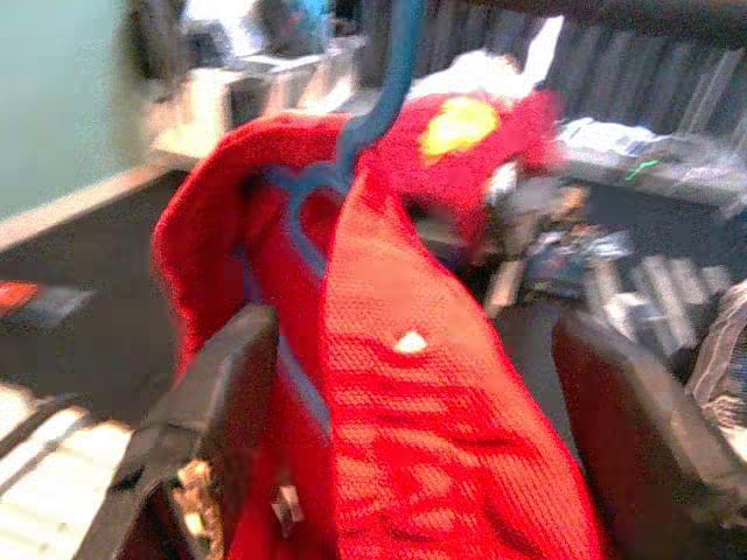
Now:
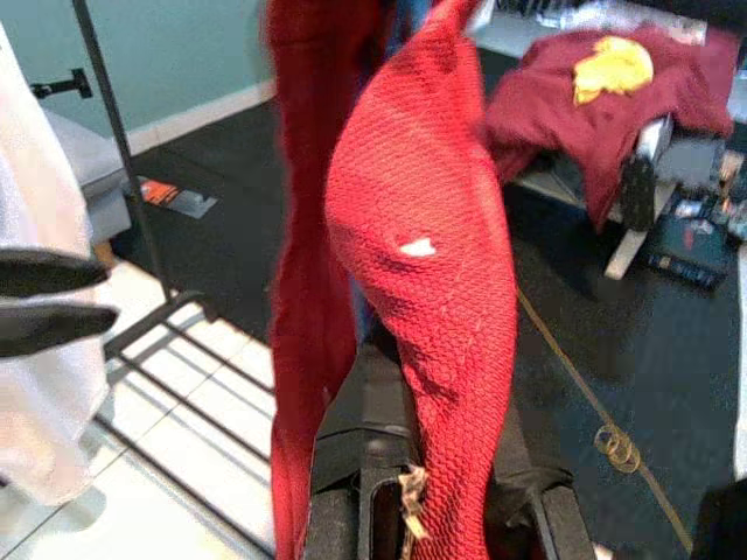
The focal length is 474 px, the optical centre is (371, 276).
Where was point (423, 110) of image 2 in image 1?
moved
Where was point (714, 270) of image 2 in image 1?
[583, 283]
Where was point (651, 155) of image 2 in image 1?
[507, 193]
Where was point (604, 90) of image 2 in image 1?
[458, 140]
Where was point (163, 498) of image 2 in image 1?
out of view
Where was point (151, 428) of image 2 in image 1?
out of view
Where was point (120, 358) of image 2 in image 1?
out of view
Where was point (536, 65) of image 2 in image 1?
[396, 125]
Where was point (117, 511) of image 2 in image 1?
out of view
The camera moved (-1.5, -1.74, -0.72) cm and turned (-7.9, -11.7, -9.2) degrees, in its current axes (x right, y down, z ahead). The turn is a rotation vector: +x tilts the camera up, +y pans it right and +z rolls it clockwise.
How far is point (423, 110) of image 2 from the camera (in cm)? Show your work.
In image 1: it moved, so can't triangulate
Estimated depth ≈ 7.7 cm
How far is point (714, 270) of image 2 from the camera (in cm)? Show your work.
In image 1: (583, 283)
Lens distortion: small
With the camera's turn undone = (583, 283) rotated by (7.9, 11.7, 9.2) degrees = (714, 261)
Shift in y = 261 - 270 = -9 px, too small to triangulate
Estimated depth ≈ 127.5 cm
